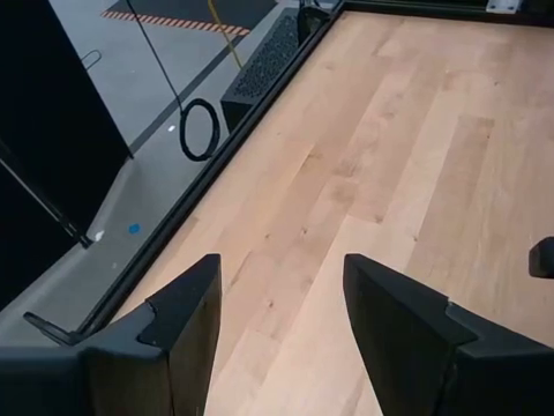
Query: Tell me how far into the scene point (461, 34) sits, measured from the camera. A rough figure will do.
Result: About 75 centimeters
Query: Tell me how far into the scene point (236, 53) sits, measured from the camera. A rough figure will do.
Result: About 239 centimeters
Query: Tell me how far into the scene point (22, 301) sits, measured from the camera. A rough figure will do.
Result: About 146 centimeters
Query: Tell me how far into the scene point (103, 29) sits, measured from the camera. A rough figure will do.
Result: About 292 centimeters
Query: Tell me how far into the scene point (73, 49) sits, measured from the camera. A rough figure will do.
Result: About 144 centimeters
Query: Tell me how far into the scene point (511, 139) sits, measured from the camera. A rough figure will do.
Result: About 57 centimeters
